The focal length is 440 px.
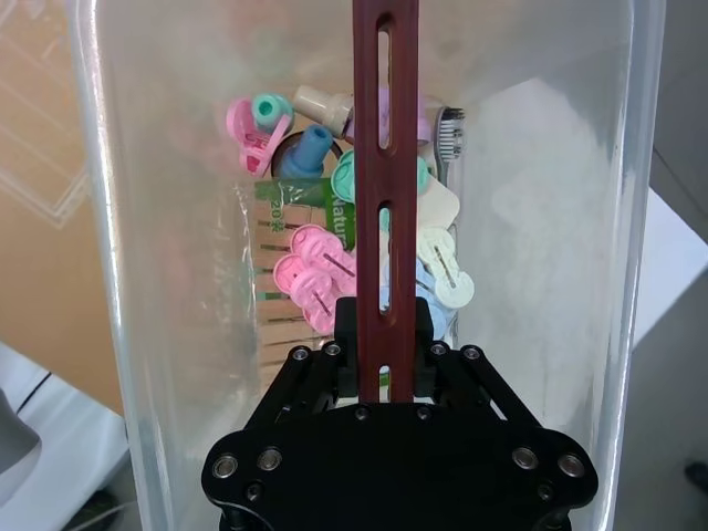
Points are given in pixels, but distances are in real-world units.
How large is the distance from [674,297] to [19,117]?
0.67m

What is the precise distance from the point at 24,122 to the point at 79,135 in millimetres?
46

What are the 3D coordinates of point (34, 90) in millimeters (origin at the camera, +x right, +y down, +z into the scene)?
(-289, -161, 391)

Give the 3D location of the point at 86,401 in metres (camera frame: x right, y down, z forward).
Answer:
(-0.399, 0.203, 0.648)

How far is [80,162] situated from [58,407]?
1.238 feet

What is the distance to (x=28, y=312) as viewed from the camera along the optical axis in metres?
0.43

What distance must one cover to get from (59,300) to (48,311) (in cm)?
1.6

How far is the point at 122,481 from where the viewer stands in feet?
3.25

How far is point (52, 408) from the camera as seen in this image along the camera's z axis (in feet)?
1.94

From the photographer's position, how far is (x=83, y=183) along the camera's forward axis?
413 millimetres

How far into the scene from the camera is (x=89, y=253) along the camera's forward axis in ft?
1.40

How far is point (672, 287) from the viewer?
1.487 feet

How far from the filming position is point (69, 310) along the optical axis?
17.13 inches

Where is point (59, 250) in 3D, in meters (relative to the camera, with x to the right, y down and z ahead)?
(-0.288, -0.016, 0.423)

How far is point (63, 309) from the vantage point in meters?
0.43

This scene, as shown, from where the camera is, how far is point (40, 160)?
404 mm
